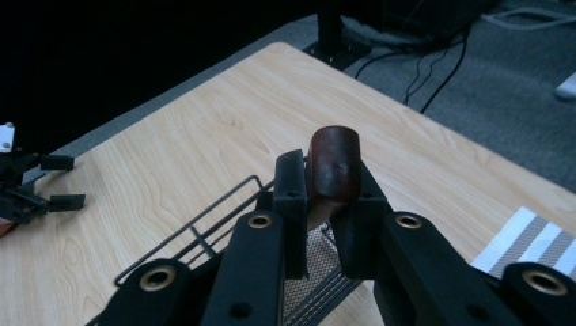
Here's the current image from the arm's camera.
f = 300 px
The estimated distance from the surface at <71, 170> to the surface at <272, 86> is 35.5 centimetres.
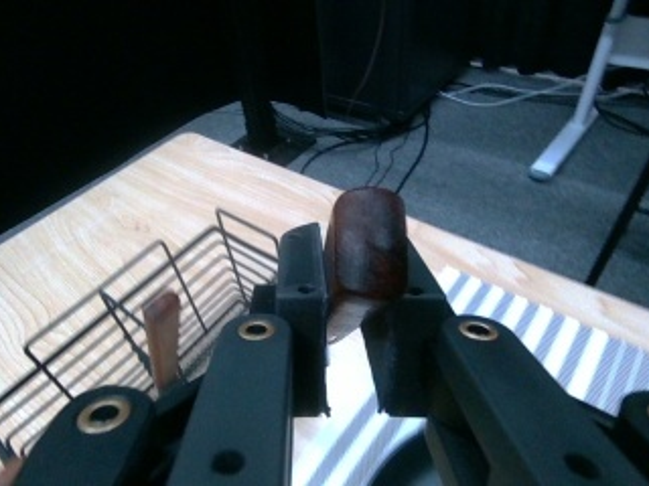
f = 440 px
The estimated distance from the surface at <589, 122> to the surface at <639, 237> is 58.5 centimetres.
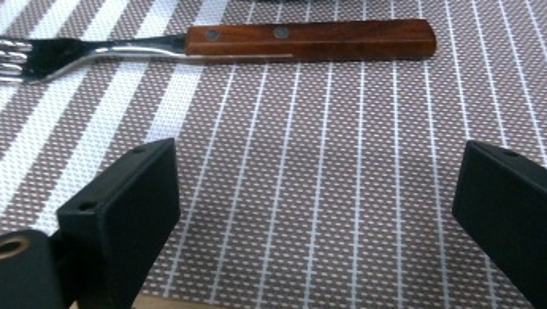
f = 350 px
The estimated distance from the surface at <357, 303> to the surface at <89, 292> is 6.6 centimetres.
